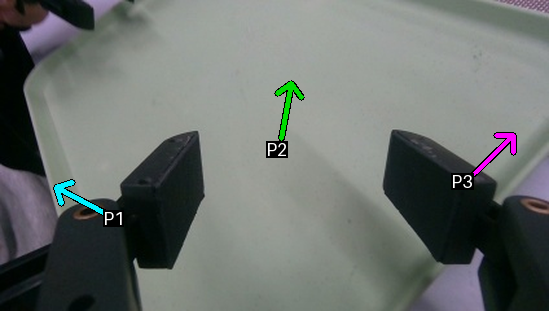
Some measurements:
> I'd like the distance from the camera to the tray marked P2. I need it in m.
0.185 m
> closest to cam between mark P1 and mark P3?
Mark P3
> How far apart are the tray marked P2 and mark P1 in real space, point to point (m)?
0.175 m
